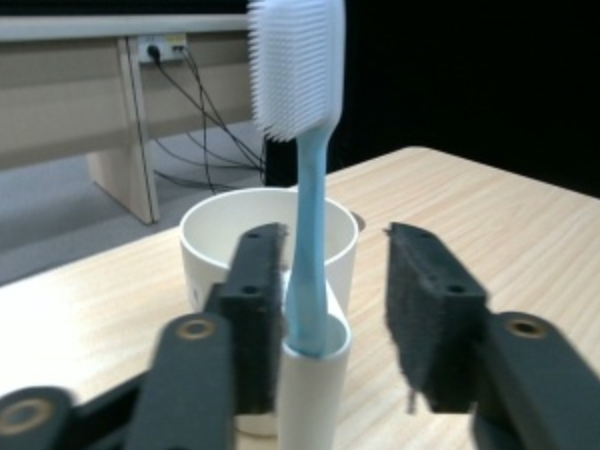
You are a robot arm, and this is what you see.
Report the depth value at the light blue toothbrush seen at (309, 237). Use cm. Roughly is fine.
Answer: 9cm from the camera.
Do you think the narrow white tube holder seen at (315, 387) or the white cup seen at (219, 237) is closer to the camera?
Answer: Going with the narrow white tube holder.
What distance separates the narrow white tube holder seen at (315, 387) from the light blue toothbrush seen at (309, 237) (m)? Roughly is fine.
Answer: That's roughly 0.06m.
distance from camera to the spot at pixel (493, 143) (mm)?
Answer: Its depth is about 1095mm.
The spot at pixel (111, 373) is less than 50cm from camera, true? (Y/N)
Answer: Y.
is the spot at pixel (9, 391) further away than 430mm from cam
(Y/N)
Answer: N.
